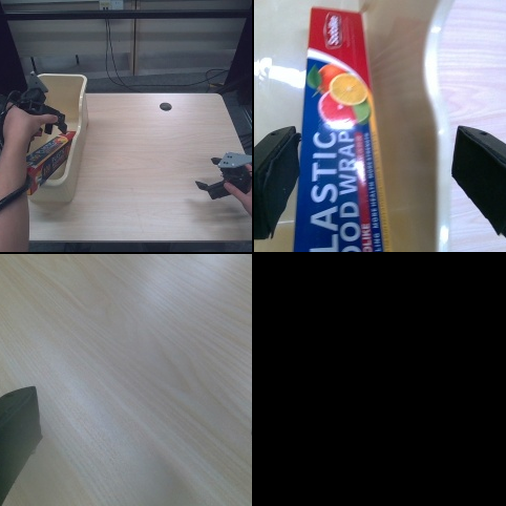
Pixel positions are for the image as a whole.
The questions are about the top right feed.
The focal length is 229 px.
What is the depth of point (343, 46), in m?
0.20
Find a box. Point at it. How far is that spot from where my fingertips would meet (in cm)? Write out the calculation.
Where the fingertips would meet: at (373, 141), depth: about 11.4 cm
Box: at (338, 157), depth: about 14.6 cm
Forward = object depth - fingertip depth = 14.6 - 11.4 = 3.2 cm
Right of the fingertips: about -1.9 cm
Down from the fingertips: about 1.3 cm
Distance = sqrt(forward^2 + right^2 + down^2) = sqrt(3.2^2 + (-1.9)^2 + 1.3^2) = 3.9 cm
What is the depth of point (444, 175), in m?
0.14
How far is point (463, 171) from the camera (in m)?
0.09
